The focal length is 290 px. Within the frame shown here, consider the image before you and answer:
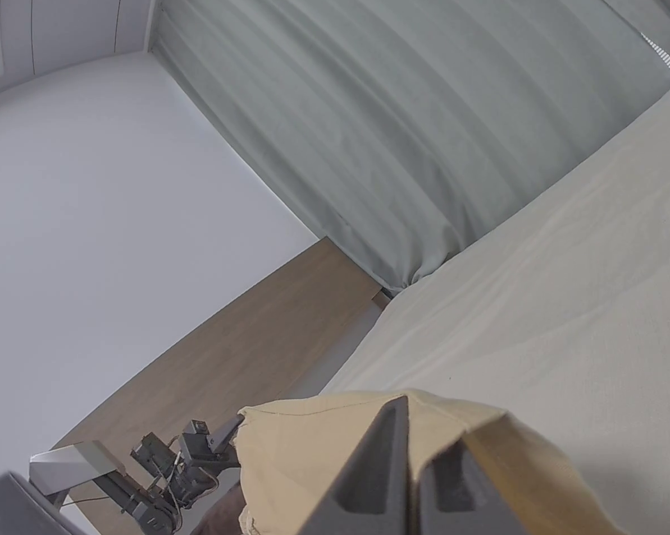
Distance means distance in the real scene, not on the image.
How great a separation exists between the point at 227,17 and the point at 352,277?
147.6cm

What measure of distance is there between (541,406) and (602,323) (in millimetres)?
103

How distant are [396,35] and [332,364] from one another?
1.25m

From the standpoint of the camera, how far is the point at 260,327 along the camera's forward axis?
3.831 ft

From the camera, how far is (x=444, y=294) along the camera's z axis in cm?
78.3

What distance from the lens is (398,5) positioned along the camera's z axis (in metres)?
0.72

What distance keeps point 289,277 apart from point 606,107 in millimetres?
1343

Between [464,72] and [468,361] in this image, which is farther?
[464,72]

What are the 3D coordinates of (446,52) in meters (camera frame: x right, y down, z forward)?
(0.316, -0.678, 0.727)

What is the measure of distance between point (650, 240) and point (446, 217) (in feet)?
2.80

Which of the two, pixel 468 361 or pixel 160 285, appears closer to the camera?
pixel 468 361

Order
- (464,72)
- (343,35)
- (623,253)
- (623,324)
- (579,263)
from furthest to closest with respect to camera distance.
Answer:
(343,35) → (464,72) → (579,263) → (623,253) → (623,324)

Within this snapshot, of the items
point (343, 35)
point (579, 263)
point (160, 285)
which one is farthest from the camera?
point (160, 285)

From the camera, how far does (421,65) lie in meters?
0.80

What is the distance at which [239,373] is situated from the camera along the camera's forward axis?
3.436 feet

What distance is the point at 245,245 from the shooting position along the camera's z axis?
1.39 m

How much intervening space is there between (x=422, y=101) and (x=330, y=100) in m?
0.40

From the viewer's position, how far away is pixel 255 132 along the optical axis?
4.754 feet

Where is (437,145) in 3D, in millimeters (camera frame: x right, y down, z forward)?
(346, -431, 925)

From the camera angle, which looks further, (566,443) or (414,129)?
(414,129)

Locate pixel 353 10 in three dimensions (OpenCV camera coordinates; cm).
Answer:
(1.3, -90.9, 82.1)

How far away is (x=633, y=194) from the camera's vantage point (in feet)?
0.93

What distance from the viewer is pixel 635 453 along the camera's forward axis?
0.10m
